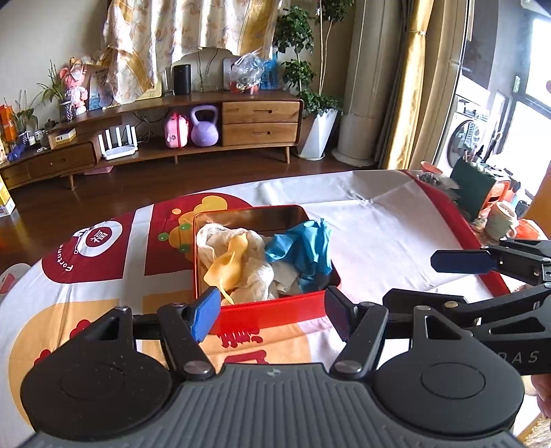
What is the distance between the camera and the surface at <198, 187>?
about 1.45 m

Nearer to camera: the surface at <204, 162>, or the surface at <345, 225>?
the surface at <345, 225>

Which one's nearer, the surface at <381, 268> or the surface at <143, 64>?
the surface at <381, 268>

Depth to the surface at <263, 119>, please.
about 1.49 m

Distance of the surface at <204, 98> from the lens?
about 1.38 m

